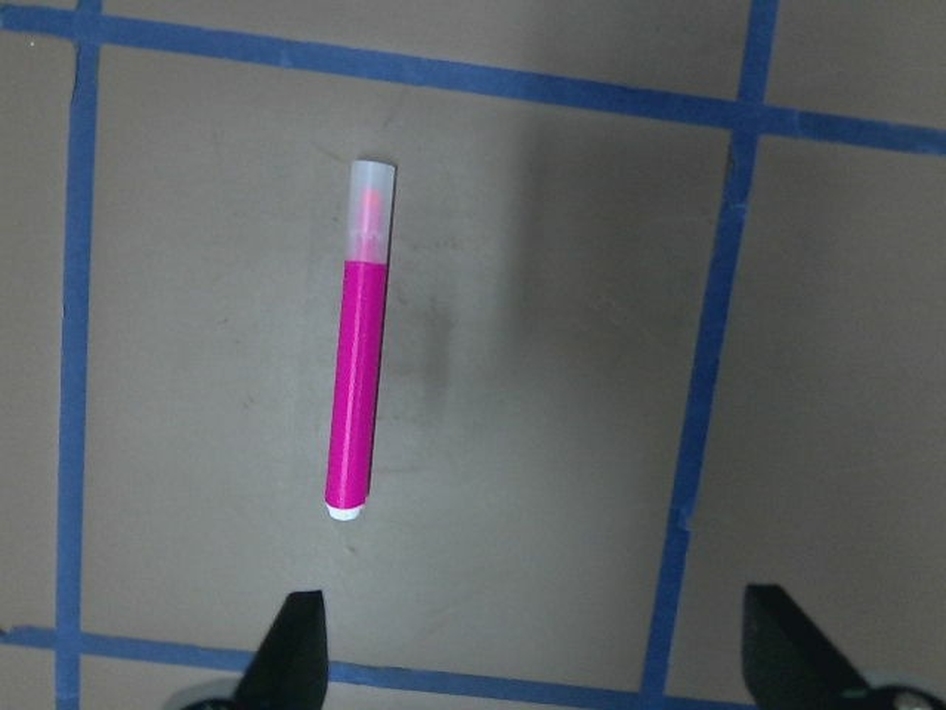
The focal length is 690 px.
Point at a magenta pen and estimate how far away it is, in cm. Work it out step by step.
Pixel: (373, 178)
Edges: (345, 520), (374, 162)
Apparent span = √((374 − 345)² + (520 − 162)²) = 359 px
Real span ≈ 13.5 cm
Distance = focal length × real span ÷ apparent span = 690 × 13.5 ÷ 359 = 25.9 cm
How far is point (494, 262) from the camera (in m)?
0.259
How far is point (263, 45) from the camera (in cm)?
24.5
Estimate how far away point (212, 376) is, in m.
0.265
